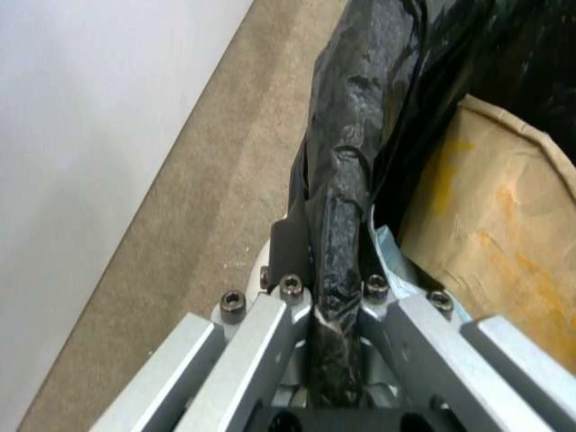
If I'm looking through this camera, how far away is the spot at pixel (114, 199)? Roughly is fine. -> 489 mm
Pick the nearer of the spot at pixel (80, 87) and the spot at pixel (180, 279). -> The spot at pixel (80, 87)
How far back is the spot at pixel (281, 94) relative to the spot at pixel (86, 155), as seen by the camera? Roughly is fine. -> 380 mm
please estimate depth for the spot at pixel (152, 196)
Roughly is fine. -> 592 mm
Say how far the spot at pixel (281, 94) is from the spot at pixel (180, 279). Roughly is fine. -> 444 mm
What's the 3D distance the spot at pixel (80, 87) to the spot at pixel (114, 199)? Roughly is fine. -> 174 mm
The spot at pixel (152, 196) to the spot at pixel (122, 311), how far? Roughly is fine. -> 178 mm
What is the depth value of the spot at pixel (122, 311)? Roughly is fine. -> 499 mm
